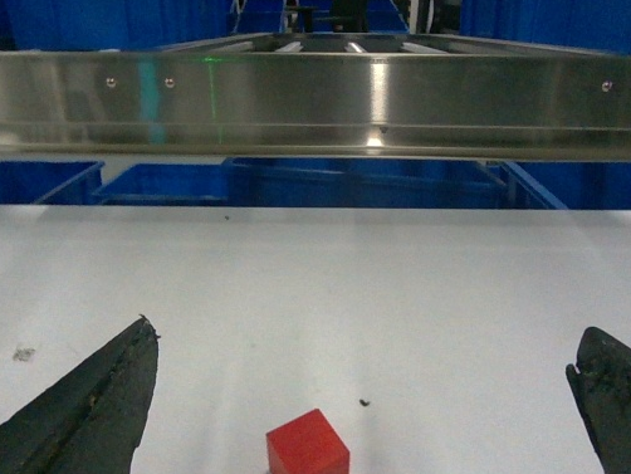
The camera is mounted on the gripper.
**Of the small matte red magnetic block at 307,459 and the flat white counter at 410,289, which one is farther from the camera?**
The flat white counter.

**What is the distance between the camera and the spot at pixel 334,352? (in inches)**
15.3 in.

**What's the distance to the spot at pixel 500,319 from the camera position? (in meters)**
0.420 m.

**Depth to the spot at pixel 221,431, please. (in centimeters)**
32.8 cm.

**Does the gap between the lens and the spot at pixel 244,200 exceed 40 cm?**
Yes.

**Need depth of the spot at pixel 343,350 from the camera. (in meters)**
0.391 m.

